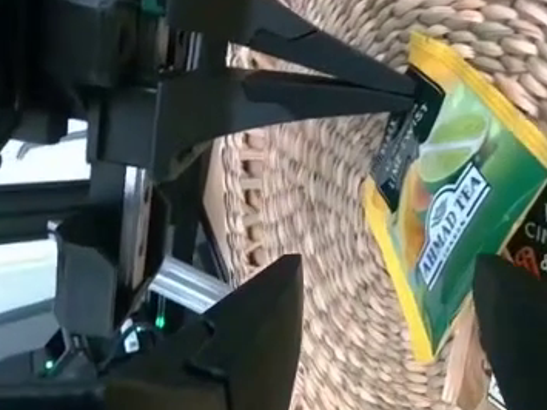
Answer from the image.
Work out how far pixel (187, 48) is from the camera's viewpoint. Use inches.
Around 5.8 inches.
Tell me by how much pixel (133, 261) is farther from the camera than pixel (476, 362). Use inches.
1.9 inches farther.
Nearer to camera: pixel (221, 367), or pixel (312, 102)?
It looks like pixel (221, 367) is nearer.
